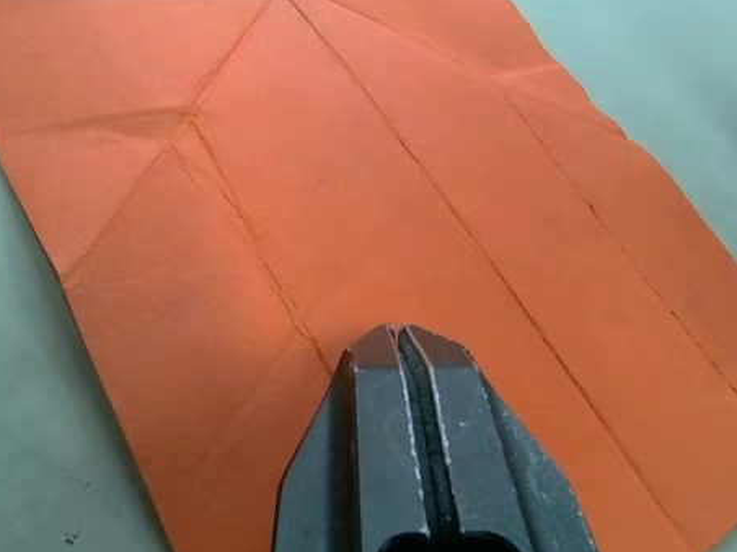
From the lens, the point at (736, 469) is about 0.12 metres away.
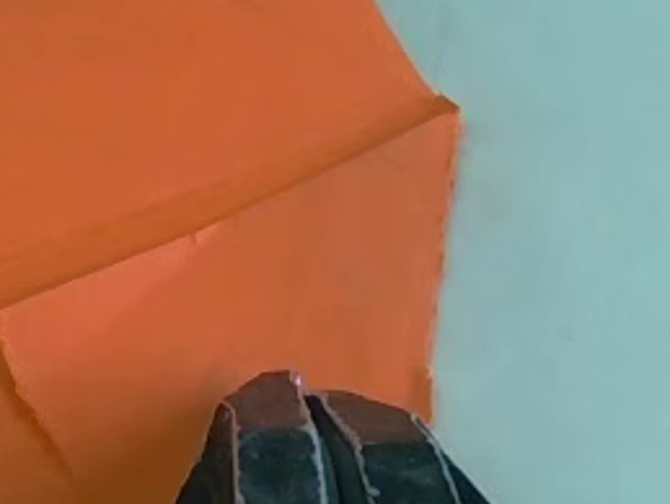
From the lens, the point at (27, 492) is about 0.10 metres away.
